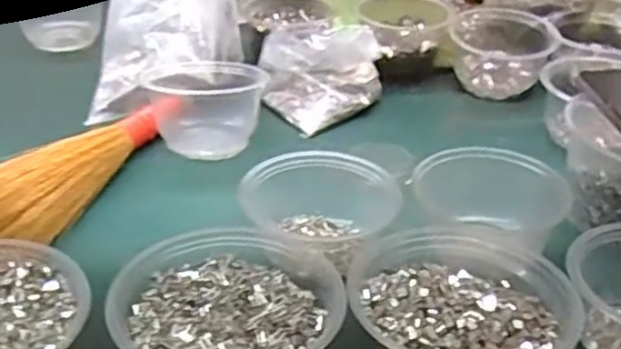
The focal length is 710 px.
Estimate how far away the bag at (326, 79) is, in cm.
74.3
